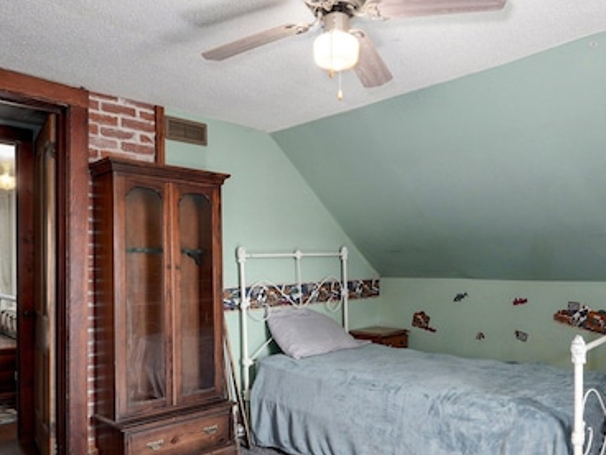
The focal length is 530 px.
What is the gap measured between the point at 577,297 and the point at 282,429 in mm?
2300

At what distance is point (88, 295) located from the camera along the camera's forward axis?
9.86ft

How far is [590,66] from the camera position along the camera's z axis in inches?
101

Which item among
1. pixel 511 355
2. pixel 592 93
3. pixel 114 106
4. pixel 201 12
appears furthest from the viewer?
pixel 511 355

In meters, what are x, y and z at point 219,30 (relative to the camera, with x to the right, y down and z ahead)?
(-0.36, -0.85, 2.40)

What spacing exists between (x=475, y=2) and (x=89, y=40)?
171 centimetres

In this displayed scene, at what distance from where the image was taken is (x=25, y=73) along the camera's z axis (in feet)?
9.51

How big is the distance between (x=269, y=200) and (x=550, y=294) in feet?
7.28

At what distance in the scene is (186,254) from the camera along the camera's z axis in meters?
3.20

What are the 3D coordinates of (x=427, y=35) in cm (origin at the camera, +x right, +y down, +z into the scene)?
(55, -84, 243)

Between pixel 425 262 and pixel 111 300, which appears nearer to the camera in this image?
pixel 111 300

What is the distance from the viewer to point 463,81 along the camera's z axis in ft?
9.67

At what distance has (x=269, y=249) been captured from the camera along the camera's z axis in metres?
4.00

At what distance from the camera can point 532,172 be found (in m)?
3.24

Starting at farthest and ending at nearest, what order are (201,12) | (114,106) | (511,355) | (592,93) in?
(511,355)
(114,106)
(592,93)
(201,12)

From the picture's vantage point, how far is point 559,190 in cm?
326

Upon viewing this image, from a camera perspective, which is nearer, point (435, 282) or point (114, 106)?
point (114, 106)

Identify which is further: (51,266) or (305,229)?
(305,229)

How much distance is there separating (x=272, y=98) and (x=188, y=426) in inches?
78.8

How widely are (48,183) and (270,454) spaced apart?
2179 mm

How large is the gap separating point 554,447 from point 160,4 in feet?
8.01

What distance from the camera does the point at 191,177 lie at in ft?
10.4

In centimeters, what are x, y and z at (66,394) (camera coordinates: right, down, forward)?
(-133, 95, 292)
